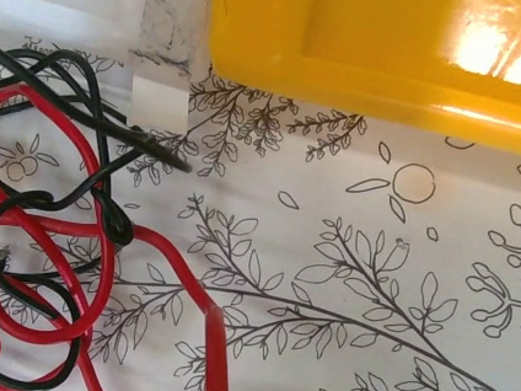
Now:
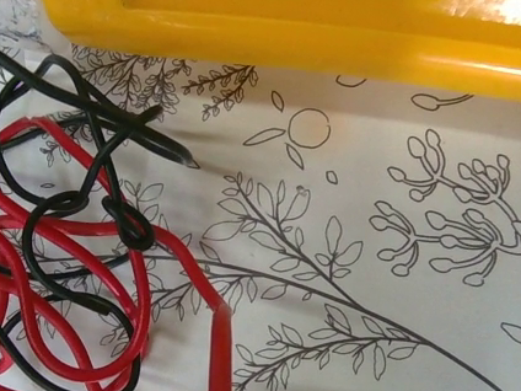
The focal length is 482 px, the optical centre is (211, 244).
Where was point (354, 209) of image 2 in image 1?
[452, 267]
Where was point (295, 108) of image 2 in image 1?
[402, 162]
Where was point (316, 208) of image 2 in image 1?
[414, 262]
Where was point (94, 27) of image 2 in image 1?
[259, 67]
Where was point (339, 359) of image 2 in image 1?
out of view
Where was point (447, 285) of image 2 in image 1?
out of view
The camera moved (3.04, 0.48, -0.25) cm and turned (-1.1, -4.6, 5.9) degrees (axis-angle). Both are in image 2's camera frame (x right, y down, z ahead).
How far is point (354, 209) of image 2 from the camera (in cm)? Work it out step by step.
Same point in image 1: (452, 267)
Lens distortion: small
With the camera's turn undone = (452, 267) rotated by (1.1, 4.6, -5.9) degrees = (503, 231)
Shift in x = 503 - 354 = 149 px
Pixels from centre = 503 - 211 = 292 px
Depth = (focal length * move right - pixels from centre * move ahead) / shift = (482 * 3.04 - 292 * (-0.25)) / 149 = (1465.28 - (-73)) / 149 = 1538.28 / 149 = 10.3 cm
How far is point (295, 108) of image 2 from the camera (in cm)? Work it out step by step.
Same point in image 1: (402, 162)
Lens distortion: small
With the camera's turn undone = (402, 162) rotated by (1.1, 4.6, -5.9) degrees = (439, 127)
Shift in x = 439 - 295 = 144 px
Pixels from centre = 439 - 211 = 228 px
Depth = (focal length * move right - pixels from centre * move ahead) / shift = (482 * 3.04 - 228 * (-0.25)) / 144 = (1465.28 - (-57)) / 144 = 1522.28 / 144 = 10.6 cm
